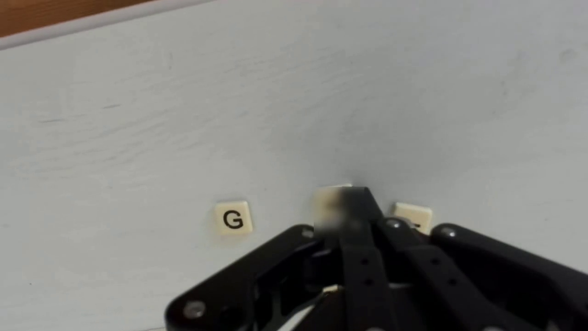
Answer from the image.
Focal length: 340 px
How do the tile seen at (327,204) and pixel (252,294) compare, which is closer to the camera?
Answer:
Pixel (252,294)
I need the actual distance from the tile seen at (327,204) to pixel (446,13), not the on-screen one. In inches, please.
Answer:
4.0in
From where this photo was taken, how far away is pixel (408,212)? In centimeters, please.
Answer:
17.2cm
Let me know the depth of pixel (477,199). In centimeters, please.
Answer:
16.7cm
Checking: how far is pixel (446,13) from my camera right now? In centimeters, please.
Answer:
13.9cm
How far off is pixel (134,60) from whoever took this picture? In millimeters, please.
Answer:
160mm
